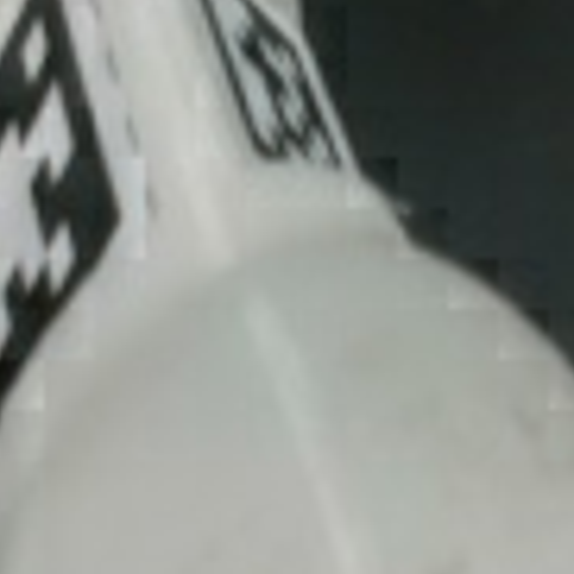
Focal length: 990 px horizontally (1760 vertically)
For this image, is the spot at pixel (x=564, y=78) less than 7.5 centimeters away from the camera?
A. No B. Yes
A.

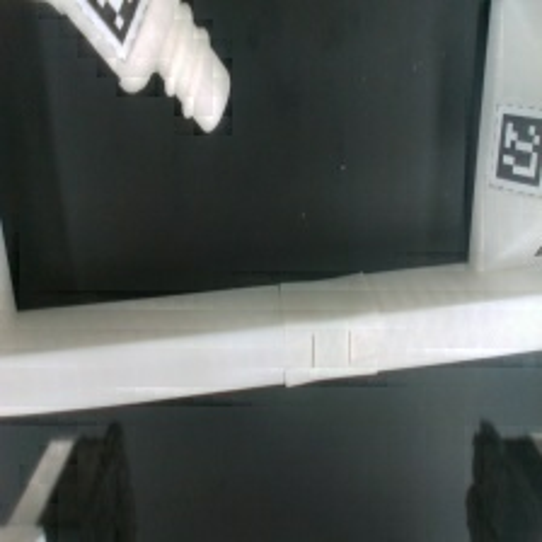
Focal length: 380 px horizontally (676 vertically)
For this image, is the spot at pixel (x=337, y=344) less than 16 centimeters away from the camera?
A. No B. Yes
A.

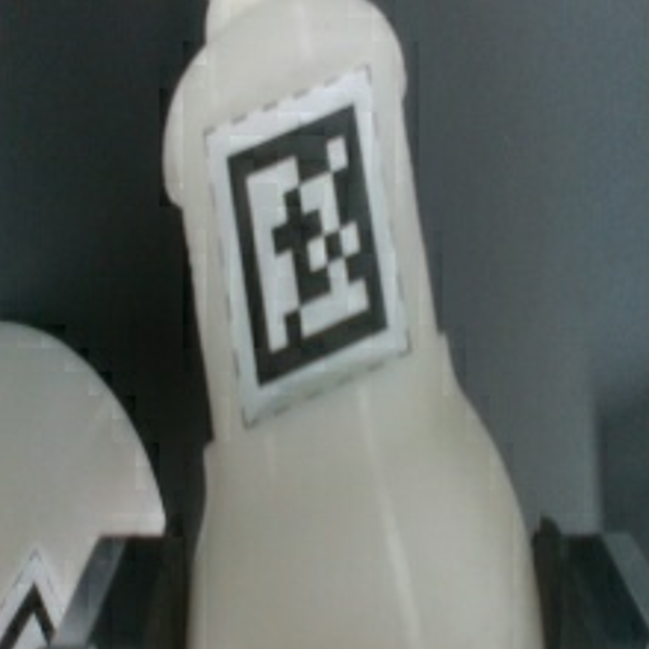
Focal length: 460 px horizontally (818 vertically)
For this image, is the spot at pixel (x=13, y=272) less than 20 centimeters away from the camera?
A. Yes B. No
A.

